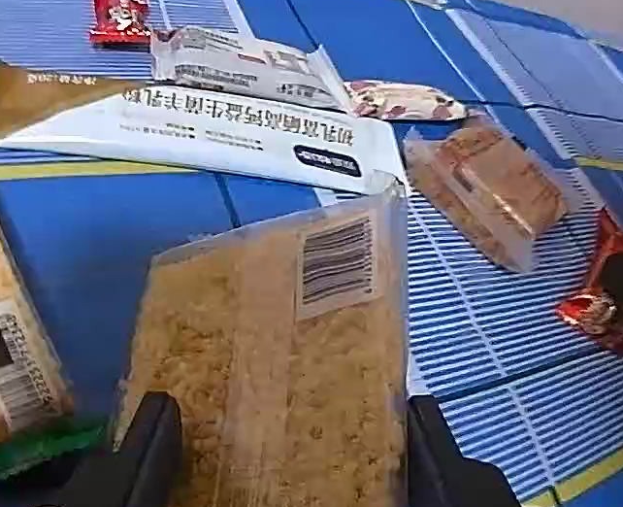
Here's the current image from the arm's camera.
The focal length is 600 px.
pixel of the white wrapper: x=244, y=62
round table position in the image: not in the image
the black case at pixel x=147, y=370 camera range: no black case in view
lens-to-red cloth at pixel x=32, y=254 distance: no red cloth in this image
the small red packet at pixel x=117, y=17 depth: 24.8 cm
